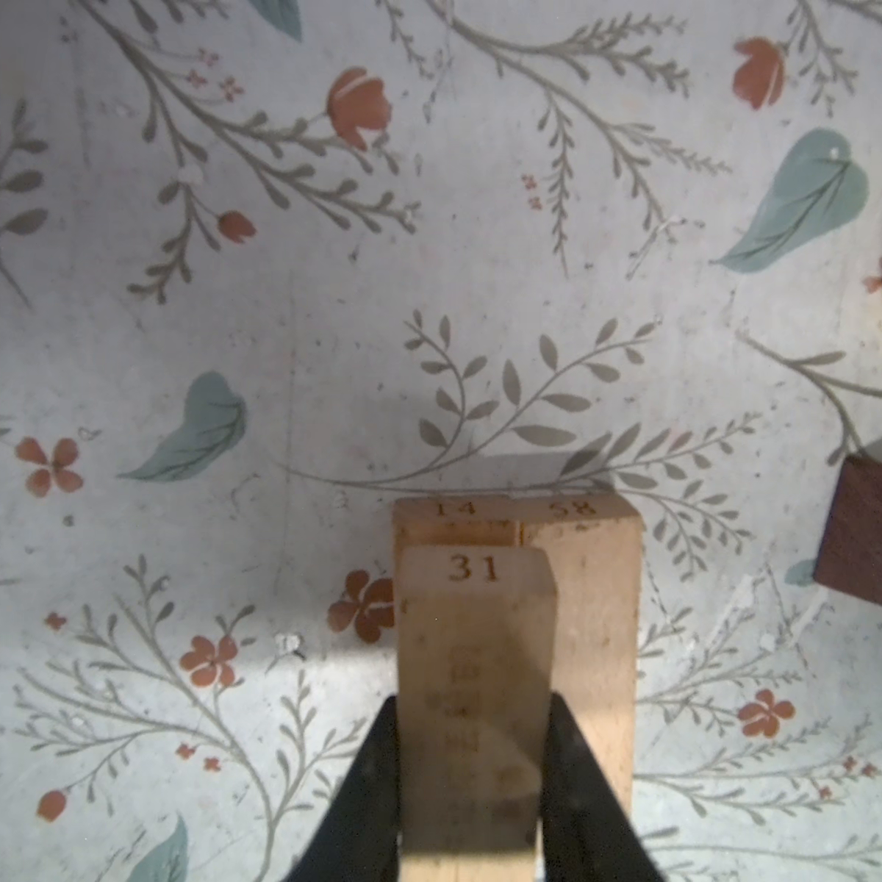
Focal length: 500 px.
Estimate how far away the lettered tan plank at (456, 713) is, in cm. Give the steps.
True size ~ 2.4 cm
Edges: (398, 713), (547, 713)
Size in pixels = 547 - 398 = 149 px
Distance = focal length * true size / size in pixels = 500 * 2.4 / 149 = 8.1 cm
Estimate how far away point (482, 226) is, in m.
0.097
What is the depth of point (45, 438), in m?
0.097
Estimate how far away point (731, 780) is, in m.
0.131
